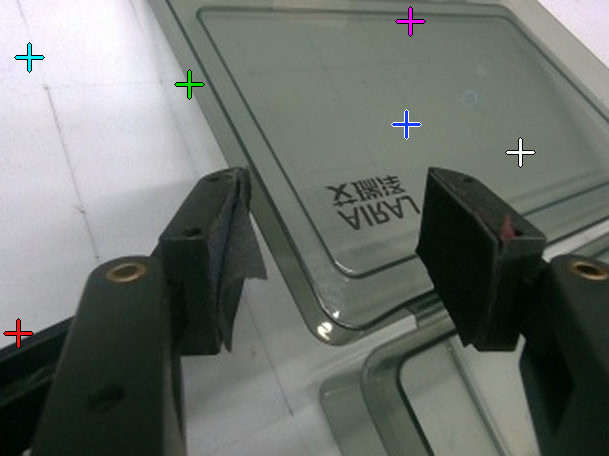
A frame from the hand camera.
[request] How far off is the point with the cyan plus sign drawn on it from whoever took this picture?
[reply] About 11.6 centimetres from the camera.
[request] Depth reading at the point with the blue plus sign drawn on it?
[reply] Its depth is about 15.7 centimetres.
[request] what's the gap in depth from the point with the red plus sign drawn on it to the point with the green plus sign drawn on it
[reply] 4.2 centimetres, approximately.
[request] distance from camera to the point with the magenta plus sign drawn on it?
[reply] Depth: 18.8 centimetres.
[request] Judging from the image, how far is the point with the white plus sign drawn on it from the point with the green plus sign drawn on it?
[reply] Best guess: 13.8 centimetres.
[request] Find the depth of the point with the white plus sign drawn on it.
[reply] 17.5 centimetres from the camera.
